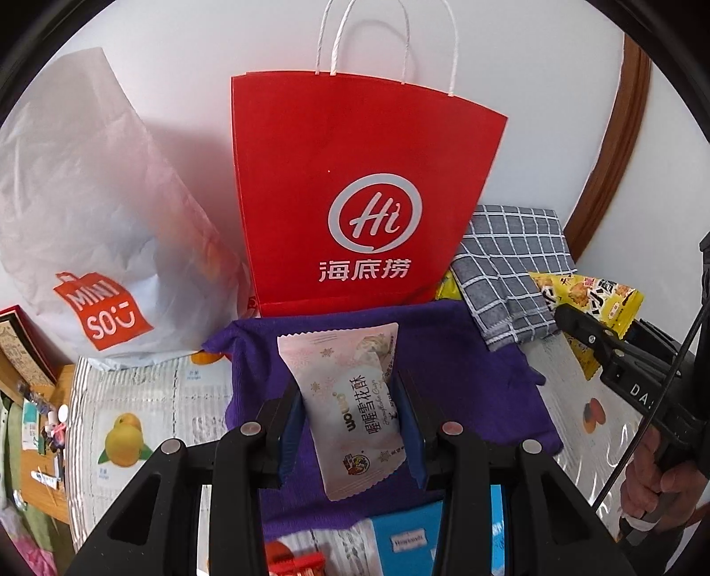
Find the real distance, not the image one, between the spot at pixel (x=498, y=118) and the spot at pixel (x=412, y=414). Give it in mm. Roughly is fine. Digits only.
243
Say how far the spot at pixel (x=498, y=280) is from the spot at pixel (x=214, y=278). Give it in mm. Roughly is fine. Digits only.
352
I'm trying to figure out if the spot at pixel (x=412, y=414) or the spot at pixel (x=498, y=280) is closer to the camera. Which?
spot at pixel (x=412, y=414)
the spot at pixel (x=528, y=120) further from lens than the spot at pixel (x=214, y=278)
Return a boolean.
True
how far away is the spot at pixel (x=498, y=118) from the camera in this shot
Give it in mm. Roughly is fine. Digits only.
168
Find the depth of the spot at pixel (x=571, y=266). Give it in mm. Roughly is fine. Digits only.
426
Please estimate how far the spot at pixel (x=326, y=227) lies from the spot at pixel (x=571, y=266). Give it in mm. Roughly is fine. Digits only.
523
